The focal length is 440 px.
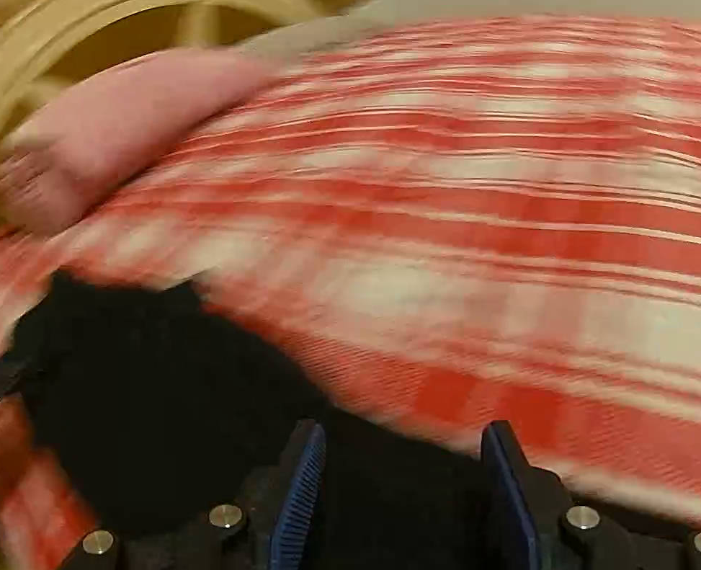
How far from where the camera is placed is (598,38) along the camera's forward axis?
567 millimetres

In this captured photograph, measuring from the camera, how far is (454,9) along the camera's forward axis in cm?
135.2

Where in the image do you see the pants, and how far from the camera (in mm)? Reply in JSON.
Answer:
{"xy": [179, 398], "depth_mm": 196}

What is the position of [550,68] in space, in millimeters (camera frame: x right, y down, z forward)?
(238, -273, 462)

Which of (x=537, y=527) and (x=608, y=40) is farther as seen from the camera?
(x=608, y=40)

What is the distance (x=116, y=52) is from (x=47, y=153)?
58.2cm

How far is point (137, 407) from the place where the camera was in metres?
0.199

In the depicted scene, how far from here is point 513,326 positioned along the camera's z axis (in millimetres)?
181

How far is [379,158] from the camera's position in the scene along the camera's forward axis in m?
0.359

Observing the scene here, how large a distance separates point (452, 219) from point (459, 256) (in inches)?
1.56

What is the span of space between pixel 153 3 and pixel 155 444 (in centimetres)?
121.5

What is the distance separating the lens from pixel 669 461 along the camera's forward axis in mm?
107

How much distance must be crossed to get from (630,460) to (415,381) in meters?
0.090

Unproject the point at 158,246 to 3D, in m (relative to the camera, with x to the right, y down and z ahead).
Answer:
(-0.169, -0.035, 0.365)

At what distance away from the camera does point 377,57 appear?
0.752 metres

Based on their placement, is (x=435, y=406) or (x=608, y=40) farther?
(x=608, y=40)

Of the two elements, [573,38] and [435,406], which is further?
[573,38]

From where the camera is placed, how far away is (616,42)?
52.3cm
